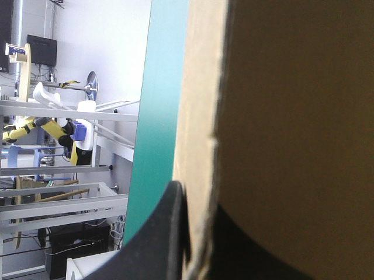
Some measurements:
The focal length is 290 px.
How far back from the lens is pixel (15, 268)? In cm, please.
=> 208.8 centimeters
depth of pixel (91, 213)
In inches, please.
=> 75.0 inches
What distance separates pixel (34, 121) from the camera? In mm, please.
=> 2672 millimeters
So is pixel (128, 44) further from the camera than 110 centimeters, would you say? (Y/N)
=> Y
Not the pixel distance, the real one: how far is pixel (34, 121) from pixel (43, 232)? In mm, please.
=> 1108 millimeters
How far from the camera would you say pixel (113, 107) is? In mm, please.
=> 2235 millimeters
